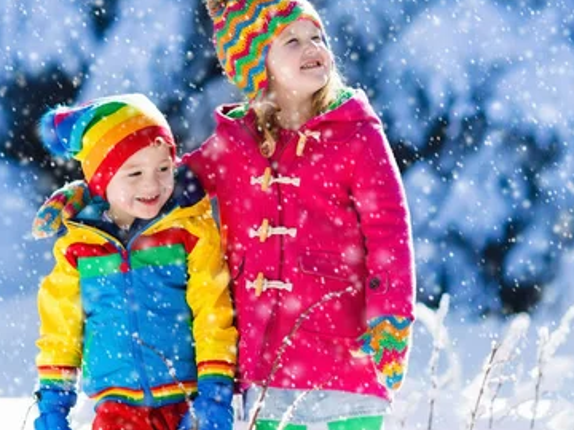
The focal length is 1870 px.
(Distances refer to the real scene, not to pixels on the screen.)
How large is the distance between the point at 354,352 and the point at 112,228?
894 millimetres

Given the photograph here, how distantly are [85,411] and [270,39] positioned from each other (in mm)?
3753

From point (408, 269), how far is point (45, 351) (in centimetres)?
127

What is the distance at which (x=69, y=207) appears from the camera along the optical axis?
6367mm

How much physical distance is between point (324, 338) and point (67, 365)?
87 centimetres

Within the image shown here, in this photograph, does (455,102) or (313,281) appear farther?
(455,102)

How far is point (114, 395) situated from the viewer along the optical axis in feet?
19.9

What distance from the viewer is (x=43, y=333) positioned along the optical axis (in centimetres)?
629

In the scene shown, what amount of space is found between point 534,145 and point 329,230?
27.8 ft

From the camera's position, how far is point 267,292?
6169mm

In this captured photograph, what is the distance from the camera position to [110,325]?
606 cm

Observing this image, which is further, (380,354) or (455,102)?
(455,102)

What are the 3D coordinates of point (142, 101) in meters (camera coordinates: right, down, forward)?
(-0.49, -0.39, 6.40)

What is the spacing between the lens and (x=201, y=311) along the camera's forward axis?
601 centimetres

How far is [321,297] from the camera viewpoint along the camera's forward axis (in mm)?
6079

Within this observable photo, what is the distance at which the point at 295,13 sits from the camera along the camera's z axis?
6.47 metres

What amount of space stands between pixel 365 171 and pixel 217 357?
82 centimetres

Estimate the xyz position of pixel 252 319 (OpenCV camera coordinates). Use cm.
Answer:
(-11, 34, 614)

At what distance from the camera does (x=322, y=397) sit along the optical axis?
6.09m

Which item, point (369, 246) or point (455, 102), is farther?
point (455, 102)

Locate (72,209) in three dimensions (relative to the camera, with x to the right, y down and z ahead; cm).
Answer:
(-73, -2, 637)
